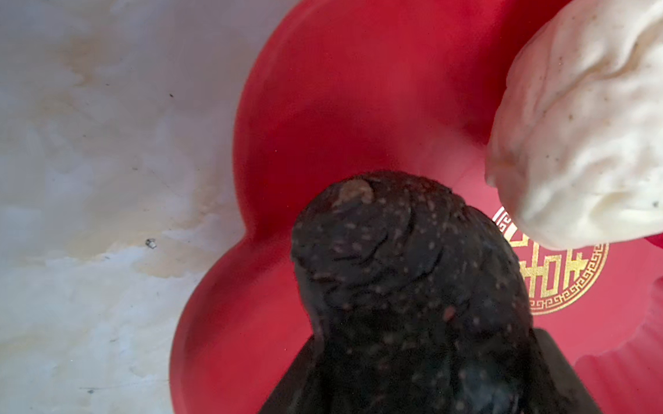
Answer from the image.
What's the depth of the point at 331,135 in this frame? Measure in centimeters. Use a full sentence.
The point at 331,135 is at a depth of 11.1 centimeters.
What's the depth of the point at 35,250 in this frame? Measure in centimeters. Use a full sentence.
The point at 35,250 is at a depth of 17.0 centimeters.
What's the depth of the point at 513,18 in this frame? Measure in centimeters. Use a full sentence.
The point at 513,18 is at a depth of 9.8 centimeters.
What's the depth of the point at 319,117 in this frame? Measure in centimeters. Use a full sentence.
The point at 319,117 is at a depth of 10.5 centimeters.
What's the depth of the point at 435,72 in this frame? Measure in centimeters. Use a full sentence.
The point at 435,72 is at a depth of 11.0 centimeters.
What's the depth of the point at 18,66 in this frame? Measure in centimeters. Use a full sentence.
The point at 18,66 is at a depth of 14.4 centimeters.
